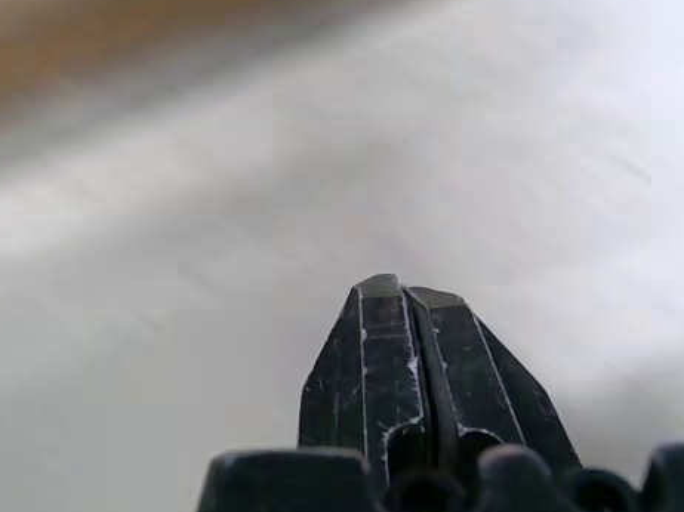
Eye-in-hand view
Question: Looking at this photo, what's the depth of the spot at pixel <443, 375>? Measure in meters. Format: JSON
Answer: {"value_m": 0.071}

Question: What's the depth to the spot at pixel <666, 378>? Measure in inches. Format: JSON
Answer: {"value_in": 4.3}

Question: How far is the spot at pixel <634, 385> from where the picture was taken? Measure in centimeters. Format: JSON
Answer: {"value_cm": 10.9}

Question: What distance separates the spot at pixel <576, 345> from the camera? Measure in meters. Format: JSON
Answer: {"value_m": 0.113}

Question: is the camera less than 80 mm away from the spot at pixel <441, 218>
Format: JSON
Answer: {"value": false}

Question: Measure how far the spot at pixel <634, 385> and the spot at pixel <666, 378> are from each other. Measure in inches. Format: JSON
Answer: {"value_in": 0.3}

